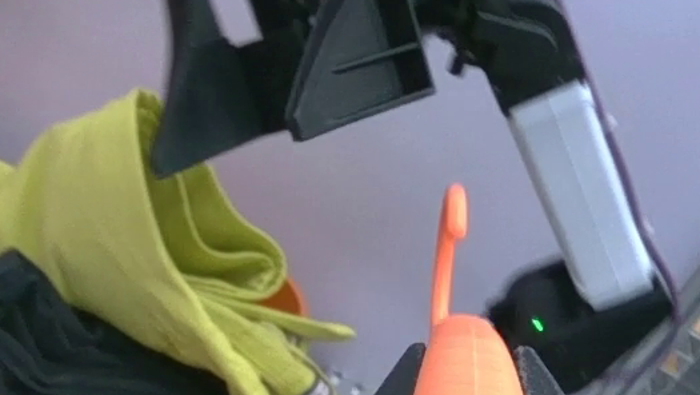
> Between the point at column 530, row 115 and the point at column 20, row 154, which is further from where the shot was taken?
(a) the point at column 530, row 115
(b) the point at column 20, row 154
b
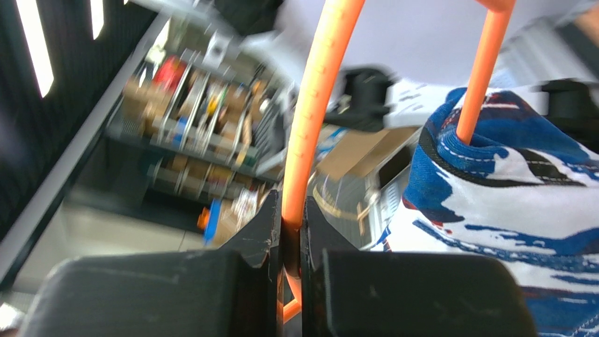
> Between the point at column 105, row 135 and the point at column 30, row 239, which is further from where the shot was taken?
(a) the point at column 105, row 135
(b) the point at column 30, row 239
a
